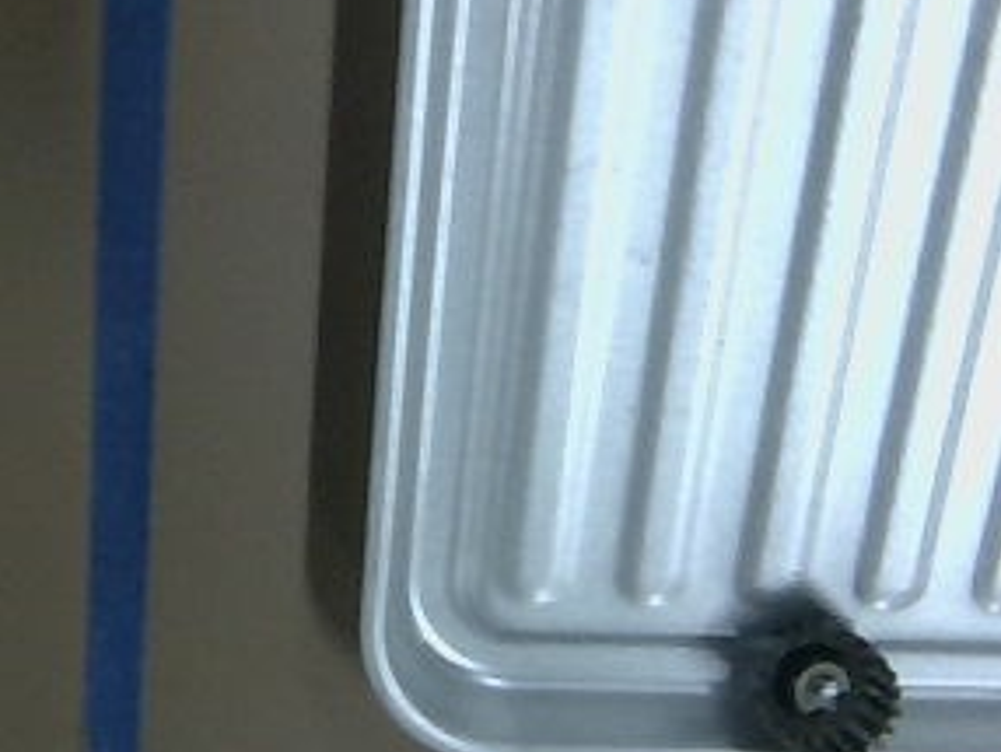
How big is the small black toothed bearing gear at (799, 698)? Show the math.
Actual span ≈ 2.5 cm
Edge pixels: (756, 742), (860, 638)
Apparent span = sqrt((860 - 756)^2 + (742 - 638)^2) = 147 px
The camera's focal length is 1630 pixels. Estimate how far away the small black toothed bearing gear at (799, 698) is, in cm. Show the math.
Depth = focal length * actual span / apparent span = 1630 * 2.5 / 147 = 27.7 cm
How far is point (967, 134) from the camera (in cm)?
24.3
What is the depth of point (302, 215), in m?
0.248
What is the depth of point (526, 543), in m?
0.271
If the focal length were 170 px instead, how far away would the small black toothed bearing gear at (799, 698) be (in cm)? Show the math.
Depth = focal length * actual span / apparent span = 170 * 2.5 / 147 = 2.9 cm
